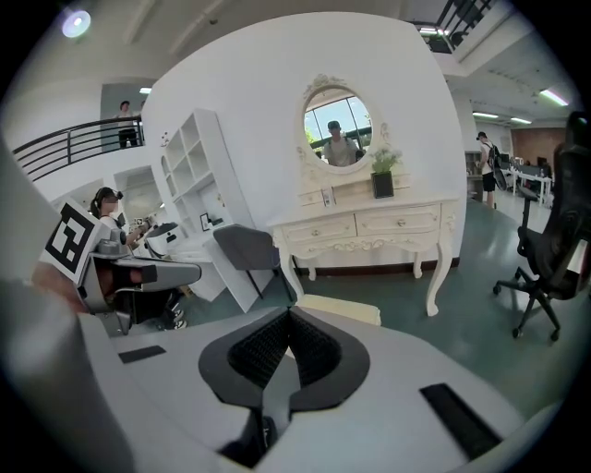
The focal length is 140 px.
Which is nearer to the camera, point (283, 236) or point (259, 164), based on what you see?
point (283, 236)

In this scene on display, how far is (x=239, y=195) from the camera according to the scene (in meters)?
1.236

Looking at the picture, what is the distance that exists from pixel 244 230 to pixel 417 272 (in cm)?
134.2

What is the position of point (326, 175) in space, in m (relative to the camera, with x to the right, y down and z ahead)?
(0.220, -0.424, 0.919)

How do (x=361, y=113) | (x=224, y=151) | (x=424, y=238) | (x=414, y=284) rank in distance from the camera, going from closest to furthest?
(x=424, y=238)
(x=361, y=113)
(x=414, y=284)
(x=224, y=151)

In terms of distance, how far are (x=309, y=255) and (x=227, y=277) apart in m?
0.762

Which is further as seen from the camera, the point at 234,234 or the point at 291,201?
the point at 291,201

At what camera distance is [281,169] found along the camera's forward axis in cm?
102.8

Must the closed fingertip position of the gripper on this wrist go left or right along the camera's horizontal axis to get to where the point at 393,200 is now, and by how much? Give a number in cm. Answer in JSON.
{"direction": "right", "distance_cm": 43.8}

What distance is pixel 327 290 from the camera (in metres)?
1.161

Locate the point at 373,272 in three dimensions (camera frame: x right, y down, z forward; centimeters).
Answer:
(70.4, 32.7, 113.7)

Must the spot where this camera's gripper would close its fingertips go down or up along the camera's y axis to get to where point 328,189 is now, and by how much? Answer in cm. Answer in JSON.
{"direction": "up", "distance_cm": 27.6}

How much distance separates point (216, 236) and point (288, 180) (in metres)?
0.675

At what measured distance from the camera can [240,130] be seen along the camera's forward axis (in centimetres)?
99.8

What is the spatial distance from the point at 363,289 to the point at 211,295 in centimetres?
165.6

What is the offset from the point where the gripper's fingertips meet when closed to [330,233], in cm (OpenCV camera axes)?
(18.4, -6.5, 58.5)

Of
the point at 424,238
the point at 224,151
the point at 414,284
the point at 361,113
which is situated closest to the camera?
the point at 424,238

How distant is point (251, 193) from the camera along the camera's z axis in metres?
1.217

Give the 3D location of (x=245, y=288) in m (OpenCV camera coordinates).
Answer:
(-0.466, 0.498, 1.223)

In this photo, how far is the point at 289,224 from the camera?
2.449ft

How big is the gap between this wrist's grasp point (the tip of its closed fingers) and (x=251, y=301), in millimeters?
1368

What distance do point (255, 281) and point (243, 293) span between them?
19.0cm

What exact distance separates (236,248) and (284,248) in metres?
0.349

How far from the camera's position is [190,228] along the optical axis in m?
1.544

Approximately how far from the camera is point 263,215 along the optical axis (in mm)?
1266

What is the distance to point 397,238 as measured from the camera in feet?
1.866

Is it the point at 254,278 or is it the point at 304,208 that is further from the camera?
the point at 254,278
